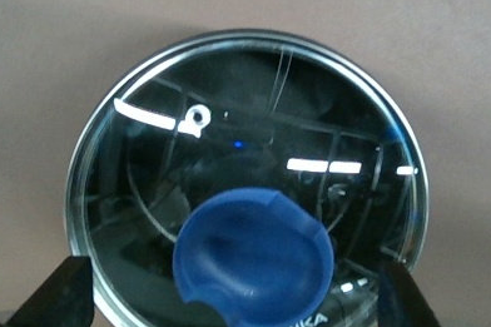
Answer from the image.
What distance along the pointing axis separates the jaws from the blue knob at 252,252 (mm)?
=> 22 mm
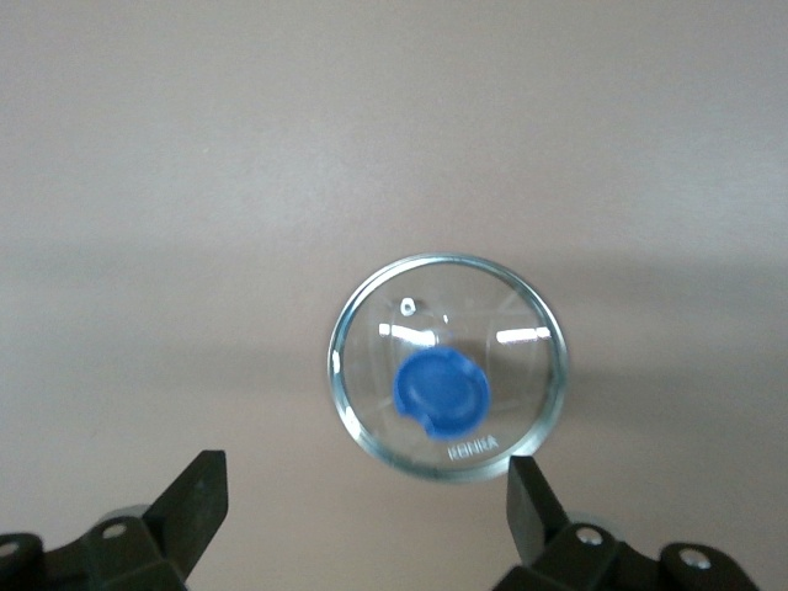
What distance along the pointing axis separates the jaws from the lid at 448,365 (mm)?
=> 140 mm
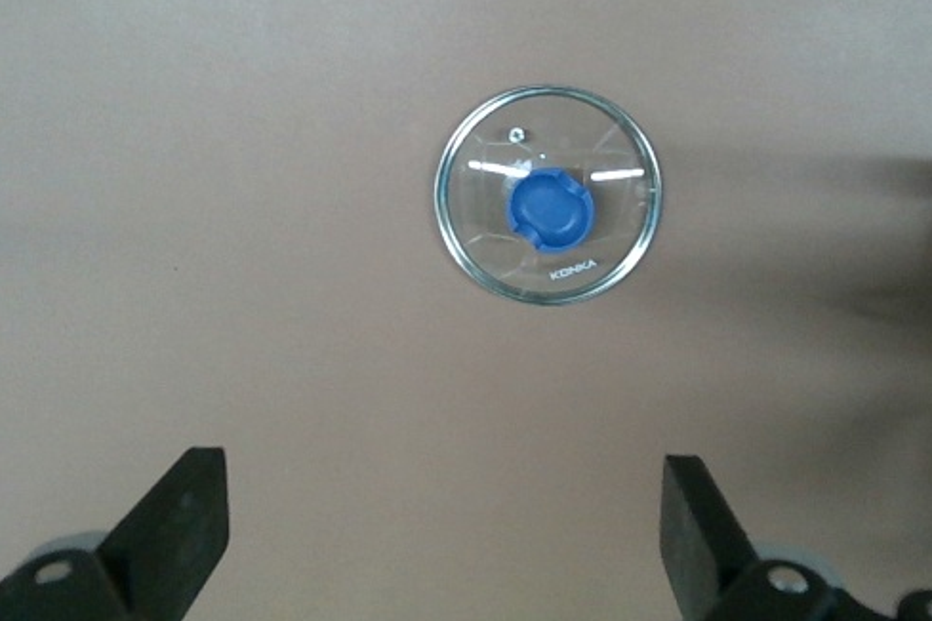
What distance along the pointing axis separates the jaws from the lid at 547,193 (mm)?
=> 365 mm
